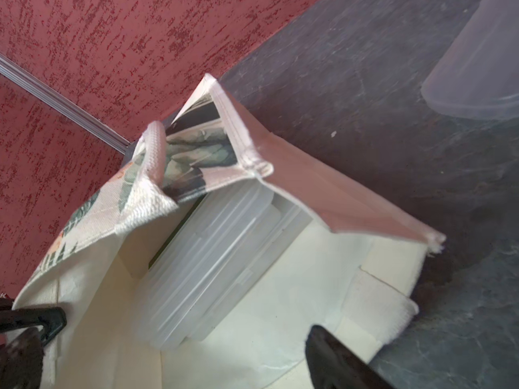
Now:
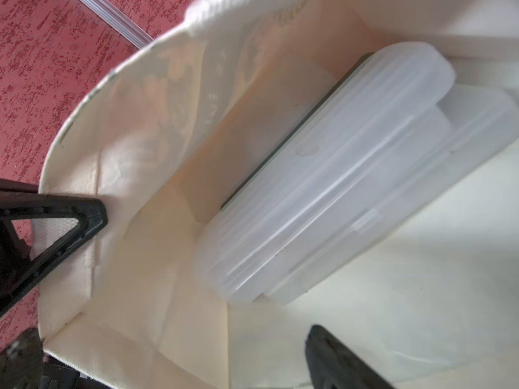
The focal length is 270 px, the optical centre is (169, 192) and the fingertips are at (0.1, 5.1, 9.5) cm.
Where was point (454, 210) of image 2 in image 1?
[290, 262]
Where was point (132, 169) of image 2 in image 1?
[84, 279]
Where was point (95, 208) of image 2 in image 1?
[56, 314]
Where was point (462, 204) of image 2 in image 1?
[294, 257]
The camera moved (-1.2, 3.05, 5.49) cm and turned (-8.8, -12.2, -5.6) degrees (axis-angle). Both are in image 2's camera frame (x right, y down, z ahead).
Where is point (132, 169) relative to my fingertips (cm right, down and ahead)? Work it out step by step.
In image 1: (84, 279)
Lens distortion: small, but non-square pixels can throw off triangulation
Estimated depth: about 15.1 cm
Right of the camera = (x - centre x) * depth / focal length = (132 - 169) * 15.1 / 270 = -2.1 cm
Down from the camera = (y - centre y) * depth / focal length = (169 - 192) * 15.1 / 270 = -1.3 cm
Offset = (right, down, depth) - fingertips = (-2.1, -1.3, 15.1) - (0.1, 5.1, 9.5) = (-2.2, -6.4, 5.6) cm
If I closed now, would that point be between the fingertips? no
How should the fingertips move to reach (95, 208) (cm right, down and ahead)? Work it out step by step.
In image 1: (56, 314)
Lens distortion: small, but non-square pixels can throw off triangulation
Estimated depth: about 14.9 cm
Right of the camera = (x - centre x) * depth / focal length = (95 - 169) * 14.9 / 270 = -4.1 cm
Down from the camera = (y - centre y) * depth / focal length = (208 - 192) * 14.9 / 270 = 0.9 cm
Offset = (right, down, depth) - fingertips = (-4.1, 0.9, 14.9) - (0.1, 5.1, 9.5) = (-4.2, -4.2, 5.4) cm
If I closed now, would that point be between the fingertips? no
